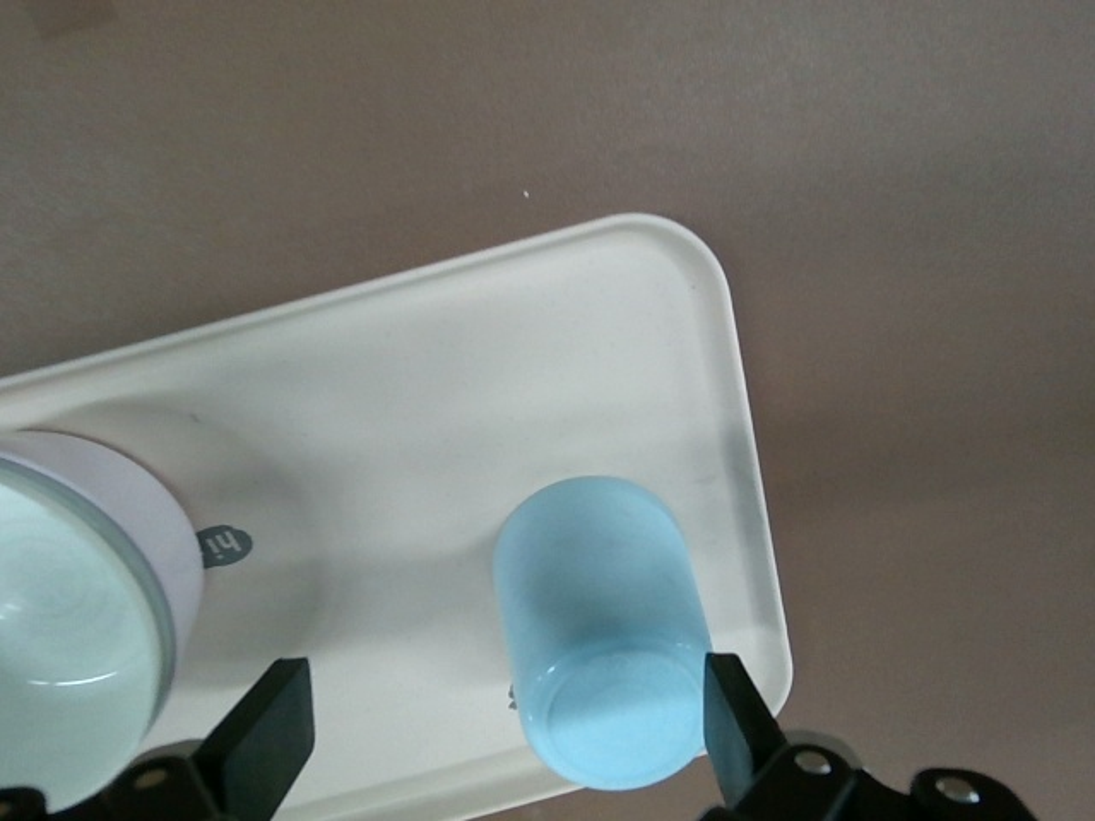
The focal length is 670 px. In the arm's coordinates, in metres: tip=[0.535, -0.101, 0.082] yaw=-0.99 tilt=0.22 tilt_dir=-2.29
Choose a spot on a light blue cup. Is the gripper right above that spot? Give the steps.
Light blue cup: pixel (604, 628)
Going straight down, the gripper lands at: (509, 521)
Error right in the image ≈ 0.025 m
Error up in the image ≈ 0.003 m
Image right, in the arm's axes = (cos(yaw), sin(yaw)) = (cos(-0.99), sin(-0.99)) = (0.549, -0.836)
Image up, in the arm's axes = (-sin(yaw), cos(yaw)) = (0.836, 0.549)
Move = error right × image right + error up × image up = 0.025 × (0.549, -0.836) + 0.003 × (0.836, 0.549) = (0.016, -0.019) m
New position = tip + move = (0.535, -0.101) + (0.016, -0.019) = (0.551, -0.120) m
Distance to move = √(0.016² + (-0.019)²) = 0.025 m
Lined up (within 0.02 m)? 0.025 ≥ 0.02, so no
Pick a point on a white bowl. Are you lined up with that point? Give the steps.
White bowl: pixel (84, 614)
Going straight down, the gripper lands at: (509, 521)
Error right in the image ≈ -0.150 m
Error up in the image ≈ -0.023 m
Image right, in the arm's axes = (cos(yaw), sin(yaw)) = (cos(-0.99), sin(-0.99)) = (0.549, -0.836)
Image up, in the arm's axes = (-sin(yaw), cos(yaw)) = (0.836, 0.549)
Move = error right × image right + error up × image up = -0.150 × (0.549, -0.836) + (-0.023) × (0.836, 0.549) = (-0.102, 0.113) m
New position = tip + move = (0.535, -0.101) + (-0.102, 0.113) = (0.433, 0.012) m
Distance to move = √((-0.102)² + 0.113²) = 0.152 m
Lined up (within 0.02 m)? 0.152 ≥ 0.02, so no
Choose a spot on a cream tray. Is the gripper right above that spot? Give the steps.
Cream tray: pixel (729, 341)
Going straight down, the gripper lands at: (509, 521)
Error right in the image ≈ 0.080 m
Error up in the image ≈ 0.062 m
Image right, in the arm's axes = (cos(yaw), sin(yaw)) = (cos(-0.99), sin(-0.99)) = (0.549, -0.836)
Image up, in the arm's axes = (-sin(yaw), cos(yaw)) = (0.836, 0.549)
Move = error right × image right + error up × image up = 0.080 × (0.549, -0.836) + 0.062 × (0.836, 0.549) = (0.096, -0.033) m
New position = tip + move = (0.535, -0.101) + (0.096, -0.033) = (0.631, -0.134) m
Distance to move = √(0.096² + (-0.033)²) = 0.102 m
Lined up (within 0.02 m)? 0.102 ≥ 0.02, so no
